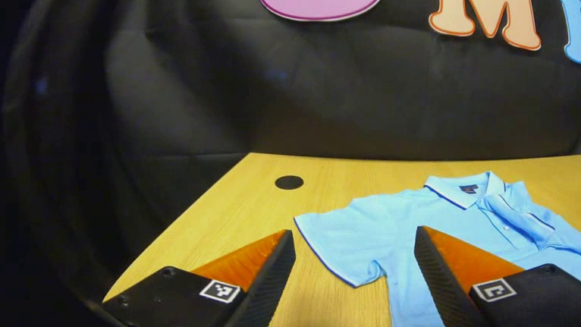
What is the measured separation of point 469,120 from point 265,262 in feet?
1.894

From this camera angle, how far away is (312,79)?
506 millimetres

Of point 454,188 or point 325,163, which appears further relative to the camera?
point 325,163

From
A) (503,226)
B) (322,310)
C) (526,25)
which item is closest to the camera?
(322,310)

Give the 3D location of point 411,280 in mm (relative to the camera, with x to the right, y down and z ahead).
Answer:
(111, 144, 203)

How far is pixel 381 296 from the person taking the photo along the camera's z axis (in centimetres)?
19.3

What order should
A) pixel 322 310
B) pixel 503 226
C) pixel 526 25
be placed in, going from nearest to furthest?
1. pixel 322 310
2. pixel 503 226
3. pixel 526 25

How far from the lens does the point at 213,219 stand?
354mm

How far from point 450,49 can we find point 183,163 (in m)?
0.809

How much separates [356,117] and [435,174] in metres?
0.231

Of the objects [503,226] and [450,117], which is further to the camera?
[450,117]

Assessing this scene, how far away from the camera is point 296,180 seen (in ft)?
1.563

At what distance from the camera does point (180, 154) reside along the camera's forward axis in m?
0.709

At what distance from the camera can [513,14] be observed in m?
0.280

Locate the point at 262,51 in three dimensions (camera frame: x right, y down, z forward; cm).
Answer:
(-7.7, -28.2, 50.1)

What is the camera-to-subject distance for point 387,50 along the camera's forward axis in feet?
1.411

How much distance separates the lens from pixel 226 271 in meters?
0.102

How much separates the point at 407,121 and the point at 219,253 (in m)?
0.484

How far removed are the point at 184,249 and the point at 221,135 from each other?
417mm

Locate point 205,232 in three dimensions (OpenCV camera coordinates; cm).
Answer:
(-12.6, 11.3, 32.2)

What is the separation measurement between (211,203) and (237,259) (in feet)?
1.004

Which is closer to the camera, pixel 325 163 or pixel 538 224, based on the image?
pixel 538 224

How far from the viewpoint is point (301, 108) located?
1.800ft
